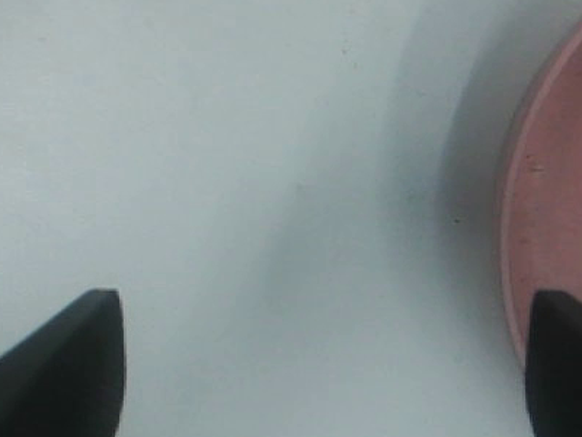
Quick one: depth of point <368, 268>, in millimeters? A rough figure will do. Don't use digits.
Two hundred fifty-one millimetres
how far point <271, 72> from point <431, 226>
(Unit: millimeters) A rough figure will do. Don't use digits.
Seventy-seven millimetres
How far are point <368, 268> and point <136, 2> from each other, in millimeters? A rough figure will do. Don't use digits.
One hundred eighteen millimetres
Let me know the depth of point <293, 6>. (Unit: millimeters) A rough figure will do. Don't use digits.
Two hundred thirty-nine millimetres
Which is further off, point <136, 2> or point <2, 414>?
Point <136, 2>
